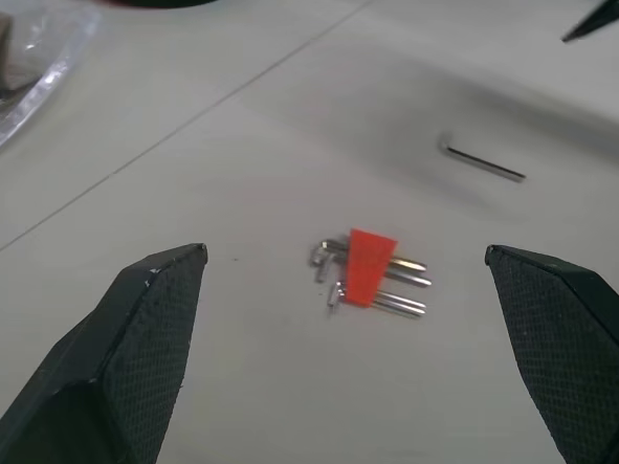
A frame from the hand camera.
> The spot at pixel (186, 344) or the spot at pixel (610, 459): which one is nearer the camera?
spot at pixel (610, 459)
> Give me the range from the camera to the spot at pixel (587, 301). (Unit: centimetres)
6.9
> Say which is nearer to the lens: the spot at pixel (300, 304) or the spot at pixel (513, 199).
spot at pixel (300, 304)
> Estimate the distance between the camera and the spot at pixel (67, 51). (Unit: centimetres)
34.3
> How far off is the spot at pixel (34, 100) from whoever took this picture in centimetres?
30.6
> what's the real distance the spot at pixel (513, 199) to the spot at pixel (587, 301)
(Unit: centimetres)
25.3
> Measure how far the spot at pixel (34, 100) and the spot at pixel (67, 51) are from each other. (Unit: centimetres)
6.5
